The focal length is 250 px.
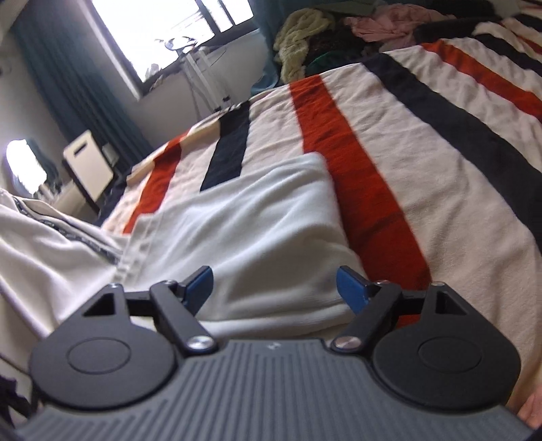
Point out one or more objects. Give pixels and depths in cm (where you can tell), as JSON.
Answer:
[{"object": "striped blanket", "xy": [423, 142], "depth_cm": 29.4}, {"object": "white garment", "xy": [257, 223]}]

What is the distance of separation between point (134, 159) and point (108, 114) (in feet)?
1.50

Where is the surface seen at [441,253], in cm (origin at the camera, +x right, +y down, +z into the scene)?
(14.7, 3.7, 18.7)

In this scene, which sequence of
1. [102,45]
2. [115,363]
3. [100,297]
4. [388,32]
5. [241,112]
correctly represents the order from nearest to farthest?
1. [115,363]
2. [100,297]
3. [241,112]
4. [388,32]
5. [102,45]

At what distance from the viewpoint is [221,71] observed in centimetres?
159.3

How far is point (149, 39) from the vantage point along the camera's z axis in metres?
1.49

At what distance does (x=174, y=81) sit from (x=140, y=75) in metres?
0.40

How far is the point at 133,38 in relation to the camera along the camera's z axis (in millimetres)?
1447

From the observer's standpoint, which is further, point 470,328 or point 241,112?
point 241,112

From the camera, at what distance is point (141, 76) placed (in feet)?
5.41

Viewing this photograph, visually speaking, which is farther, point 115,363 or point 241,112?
point 241,112

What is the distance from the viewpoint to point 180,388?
0.134ft

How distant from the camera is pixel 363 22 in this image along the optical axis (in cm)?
111.2

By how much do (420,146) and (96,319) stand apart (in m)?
0.36

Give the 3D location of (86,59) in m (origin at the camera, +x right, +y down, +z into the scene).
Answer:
(-1.526, -1.226, 1.311)

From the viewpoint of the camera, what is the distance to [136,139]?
180.8cm

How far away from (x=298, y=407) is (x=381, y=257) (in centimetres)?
19.7

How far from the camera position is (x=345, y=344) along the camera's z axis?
0.187 ft
